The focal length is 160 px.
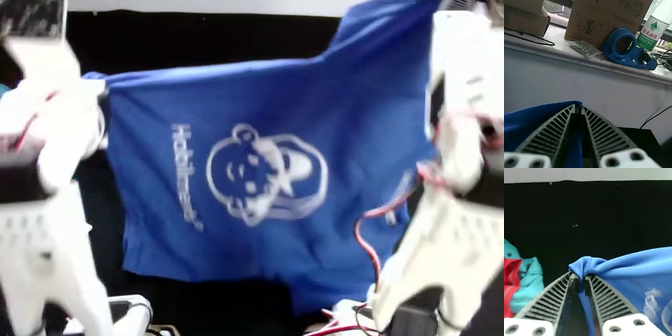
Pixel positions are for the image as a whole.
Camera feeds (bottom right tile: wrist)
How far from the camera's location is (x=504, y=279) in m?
0.30

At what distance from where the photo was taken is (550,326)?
0.240 feet

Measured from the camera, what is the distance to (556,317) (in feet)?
0.27

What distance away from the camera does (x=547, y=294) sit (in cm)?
9.9

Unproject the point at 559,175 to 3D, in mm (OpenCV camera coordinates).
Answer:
(-80, -215, 451)

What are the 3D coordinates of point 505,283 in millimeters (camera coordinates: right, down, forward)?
(-151, 57, 302)

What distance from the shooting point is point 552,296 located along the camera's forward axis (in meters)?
0.10

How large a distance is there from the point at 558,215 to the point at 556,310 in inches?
15.09

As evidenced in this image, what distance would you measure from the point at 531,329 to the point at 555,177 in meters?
0.46

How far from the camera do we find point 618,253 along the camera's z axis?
39.6 centimetres

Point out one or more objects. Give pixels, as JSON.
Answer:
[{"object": "table", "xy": [633, 210]}, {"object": "blue shirt", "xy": [654, 269]}]

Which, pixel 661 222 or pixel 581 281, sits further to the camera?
pixel 661 222

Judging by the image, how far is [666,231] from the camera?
15.44 inches

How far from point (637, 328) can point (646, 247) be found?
13.48 inches

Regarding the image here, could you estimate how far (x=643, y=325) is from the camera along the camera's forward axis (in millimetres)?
73

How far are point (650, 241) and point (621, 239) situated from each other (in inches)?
2.84

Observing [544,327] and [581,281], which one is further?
[581,281]

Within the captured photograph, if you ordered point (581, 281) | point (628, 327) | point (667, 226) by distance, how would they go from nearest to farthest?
point (628, 327) < point (581, 281) < point (667, 226)
